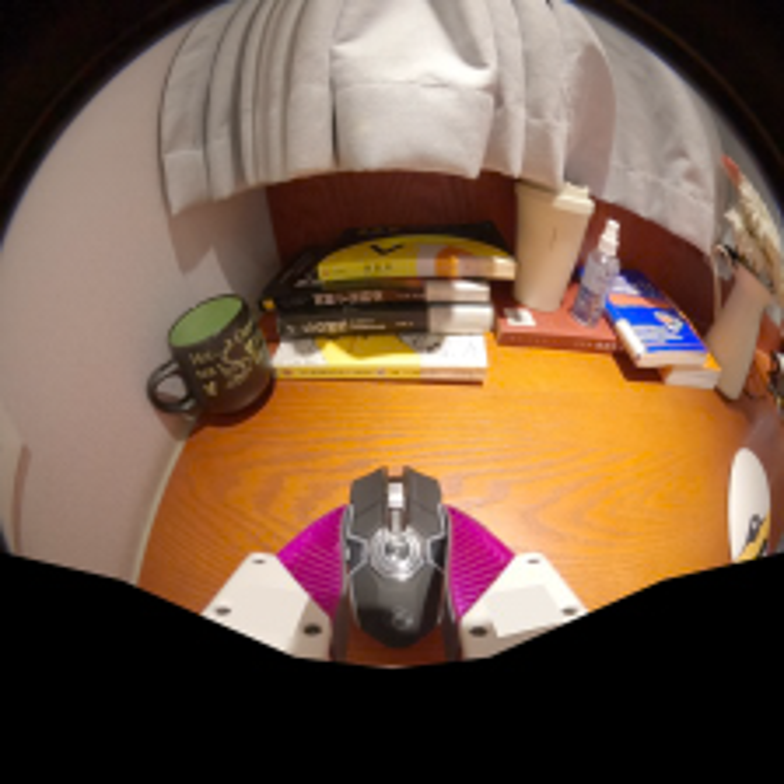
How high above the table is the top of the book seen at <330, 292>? It reaches 76 mm.
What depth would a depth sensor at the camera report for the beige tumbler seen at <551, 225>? The depth is 250 mm.
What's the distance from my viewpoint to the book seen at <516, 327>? Roughly 316 mm from the viewpoint.
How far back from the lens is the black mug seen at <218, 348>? Approximately 215 mm.
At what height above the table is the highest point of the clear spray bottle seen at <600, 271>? Its top is 153 mm up.
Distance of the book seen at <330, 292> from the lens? About 293 mm.
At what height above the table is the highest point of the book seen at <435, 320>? It reaches 57 mm.
